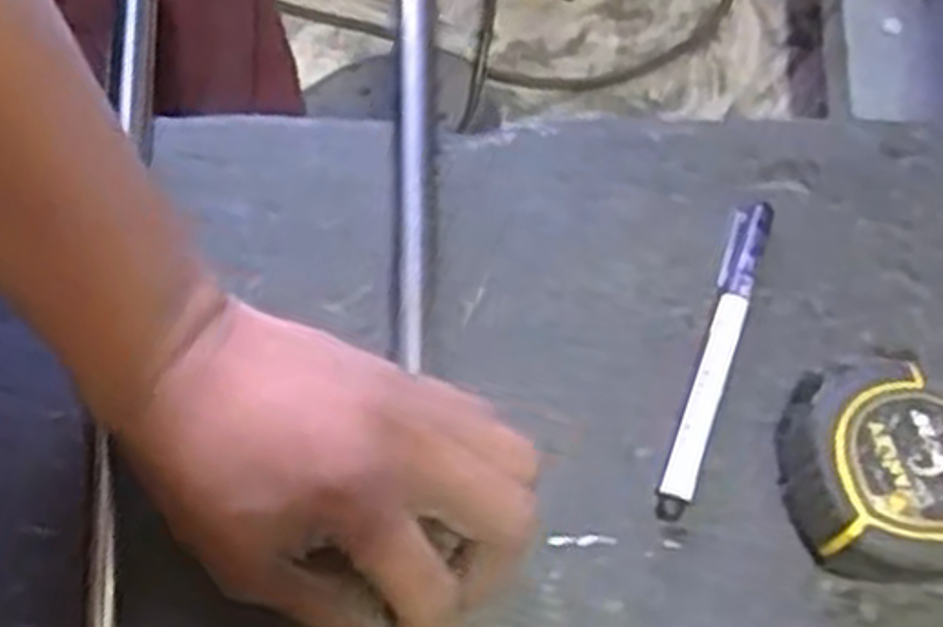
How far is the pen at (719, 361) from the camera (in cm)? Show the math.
Edges: (759, 200), (667, 522)
True span parallel to the image plane: about 13.0 cm
Span in the image = sqrt((759 - 667)^2 + (522 - 200)^2) = 335 px
Focal length: about 1320 px
Distance from the camera = focal length * true span / span in the image = 1320 * 13.0 / 335 = 51.2 cm
